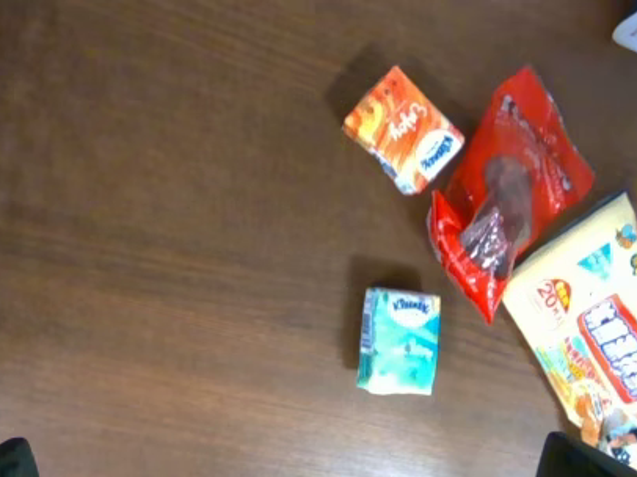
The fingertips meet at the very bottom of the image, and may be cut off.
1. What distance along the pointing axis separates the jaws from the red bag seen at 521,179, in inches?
Estimated 11.5 in.
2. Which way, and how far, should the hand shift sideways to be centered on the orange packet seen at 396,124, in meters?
Close to 0.072 m right.
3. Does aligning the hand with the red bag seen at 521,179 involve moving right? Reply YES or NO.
YES
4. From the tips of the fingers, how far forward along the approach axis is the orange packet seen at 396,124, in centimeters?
Looks like 29.2 cm.
